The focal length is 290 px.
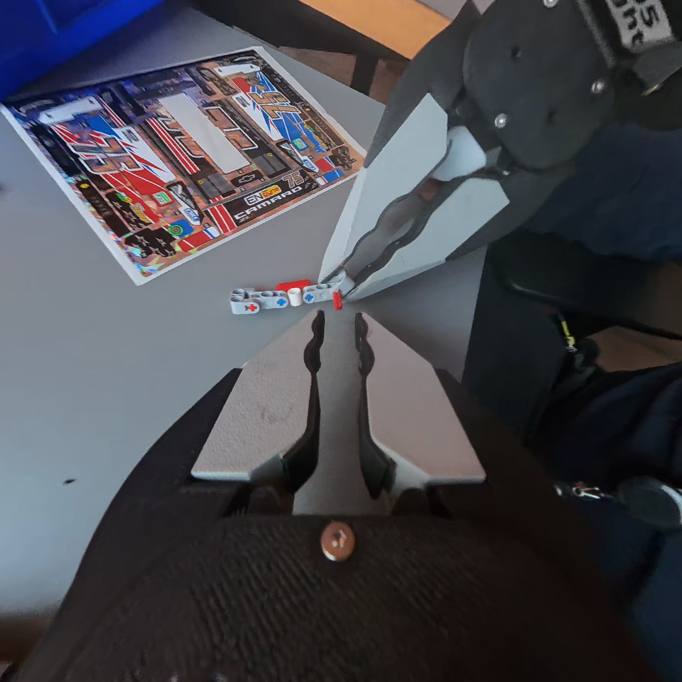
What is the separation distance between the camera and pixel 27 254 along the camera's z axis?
155 mm

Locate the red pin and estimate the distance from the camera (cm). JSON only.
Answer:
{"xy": [337, 299], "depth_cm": 16.2}

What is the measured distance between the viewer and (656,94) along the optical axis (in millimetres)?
502

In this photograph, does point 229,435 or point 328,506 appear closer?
point 229,435

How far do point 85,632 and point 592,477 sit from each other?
0.280 metres

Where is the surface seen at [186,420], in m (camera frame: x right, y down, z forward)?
(-0.041, 0.021, 0.076)

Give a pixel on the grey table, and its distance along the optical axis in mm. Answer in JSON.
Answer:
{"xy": [111, 369], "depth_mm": 145}

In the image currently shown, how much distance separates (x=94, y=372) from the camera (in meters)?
0.143

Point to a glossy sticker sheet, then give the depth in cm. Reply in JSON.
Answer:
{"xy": [184, 158], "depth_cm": 19.9}

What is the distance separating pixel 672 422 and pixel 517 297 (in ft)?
0.482

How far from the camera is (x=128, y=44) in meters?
0.225

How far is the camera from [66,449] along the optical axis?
130mm

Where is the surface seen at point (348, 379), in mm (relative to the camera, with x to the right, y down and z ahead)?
(4, 23, 170)

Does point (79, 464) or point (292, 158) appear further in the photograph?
point (292, 158)

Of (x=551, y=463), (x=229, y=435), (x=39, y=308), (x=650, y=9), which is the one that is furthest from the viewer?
(x=551, y=463)

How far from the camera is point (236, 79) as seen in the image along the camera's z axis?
0.779ft

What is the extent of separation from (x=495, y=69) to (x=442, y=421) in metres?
0.150

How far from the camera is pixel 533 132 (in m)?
0.131

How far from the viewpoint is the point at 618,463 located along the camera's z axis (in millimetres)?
202

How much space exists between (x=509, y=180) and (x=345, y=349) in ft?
0.398
